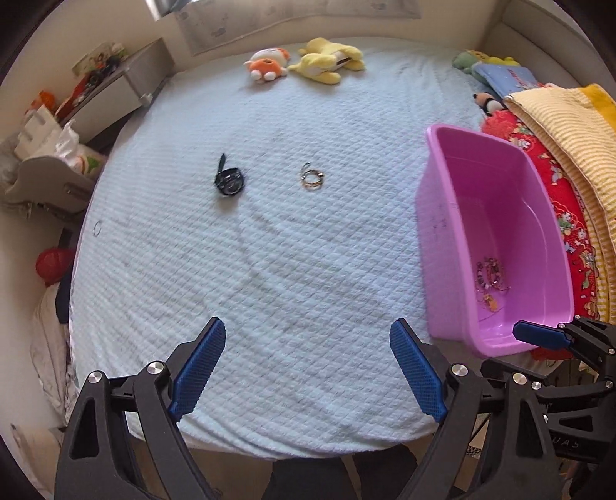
camera depth of the surface at (x=355, y=263) - 17 inches.
camera depth of the surface at (x=275, y=149) - 21 inches.
true distance the surface at (x=403, y=70) to the surface at (x=205, y=439) - 49 inches.
line length the surface at (x=355, y=263) to the surface at (x=163, y=80) - 51 inches.
the surface at (x=163, y=80) camera range - 31 inches.
more distant of the surface at (x=403, y=70) / the surface at (x=212, y=225) - The surface at (x=403, y=70).
the surface at (x=233, y=295) distance from lens - 17 inches.
the surface at (x=205, y=439) depth from viewpoint - 13 inches.
